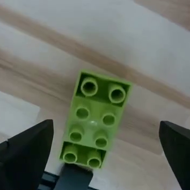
**the light green brick located at (x=94, y=119) how wide
Measure in centimetres. A rough figure will do.**
Looks like 3 cm.

